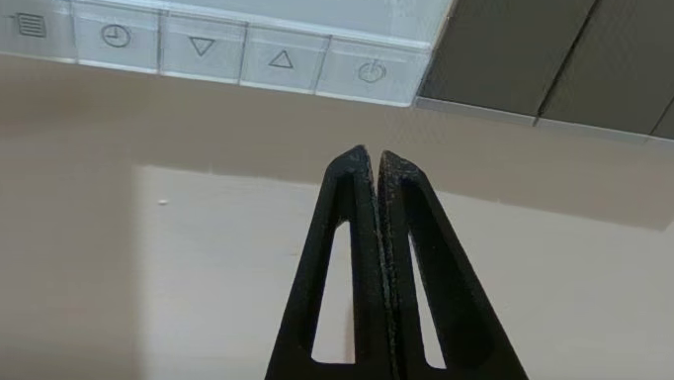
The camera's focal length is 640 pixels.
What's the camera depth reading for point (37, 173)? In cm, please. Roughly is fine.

17

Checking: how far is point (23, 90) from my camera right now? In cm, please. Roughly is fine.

15

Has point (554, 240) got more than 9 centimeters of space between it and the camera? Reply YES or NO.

YES.

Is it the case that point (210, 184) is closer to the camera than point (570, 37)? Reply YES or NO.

NO.

